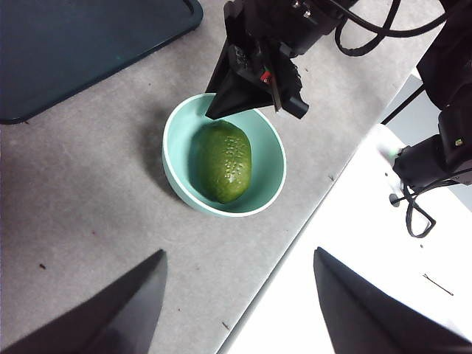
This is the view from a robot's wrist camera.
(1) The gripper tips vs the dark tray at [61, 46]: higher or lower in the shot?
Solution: lower
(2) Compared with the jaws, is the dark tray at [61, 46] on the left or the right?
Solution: left
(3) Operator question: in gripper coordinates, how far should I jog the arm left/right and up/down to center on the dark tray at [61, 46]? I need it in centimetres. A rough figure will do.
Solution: left: 17 centimetres; up: 8 centimetres
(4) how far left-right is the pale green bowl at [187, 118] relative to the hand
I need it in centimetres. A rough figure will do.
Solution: left: 5 centimetres
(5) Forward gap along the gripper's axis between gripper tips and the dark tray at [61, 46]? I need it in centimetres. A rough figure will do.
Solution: 24 centimetres
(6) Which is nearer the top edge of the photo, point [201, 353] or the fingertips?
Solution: the fingertips
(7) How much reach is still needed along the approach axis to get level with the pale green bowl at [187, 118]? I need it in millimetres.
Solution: 222 millimetres
